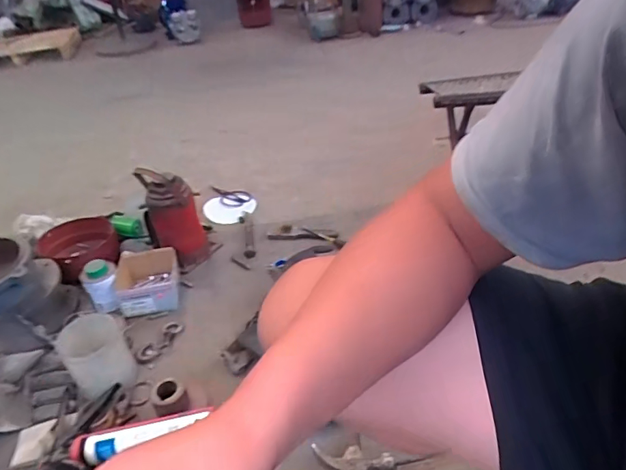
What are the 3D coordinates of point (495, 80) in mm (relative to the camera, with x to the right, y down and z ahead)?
(560, -473, 1413)

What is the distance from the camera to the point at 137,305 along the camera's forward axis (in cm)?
113.4

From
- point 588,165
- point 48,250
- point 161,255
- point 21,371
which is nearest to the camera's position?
point 588,165

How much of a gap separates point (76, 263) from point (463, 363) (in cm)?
114.5

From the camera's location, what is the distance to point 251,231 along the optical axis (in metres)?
1.449

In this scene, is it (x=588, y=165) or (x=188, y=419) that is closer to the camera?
(x=588, y=165)

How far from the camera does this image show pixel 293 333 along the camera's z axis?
34.0cm

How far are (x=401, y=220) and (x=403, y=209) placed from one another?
11 mm

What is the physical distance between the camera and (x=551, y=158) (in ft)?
0.936

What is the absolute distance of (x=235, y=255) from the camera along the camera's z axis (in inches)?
52.15

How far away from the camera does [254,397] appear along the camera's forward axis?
298 millimetres

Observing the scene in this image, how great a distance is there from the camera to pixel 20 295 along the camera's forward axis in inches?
40.29

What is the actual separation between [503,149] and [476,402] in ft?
0.783

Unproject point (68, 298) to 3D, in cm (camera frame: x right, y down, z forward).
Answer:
(-65.5, 17.1, 123.8)

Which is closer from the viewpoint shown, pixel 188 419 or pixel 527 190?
pixel 527 190

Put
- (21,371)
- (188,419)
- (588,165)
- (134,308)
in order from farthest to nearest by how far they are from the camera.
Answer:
(134,308), (21,371), (188,419), (588,165)

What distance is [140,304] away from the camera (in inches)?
44.65

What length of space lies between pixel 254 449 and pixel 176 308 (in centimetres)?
94.3

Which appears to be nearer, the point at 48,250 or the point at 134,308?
the point at 134,308

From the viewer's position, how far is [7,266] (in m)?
1.124

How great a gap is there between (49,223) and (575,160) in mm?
1476

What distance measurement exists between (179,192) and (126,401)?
518 mm

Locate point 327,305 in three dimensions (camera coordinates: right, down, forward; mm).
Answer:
(11, 52, 345)
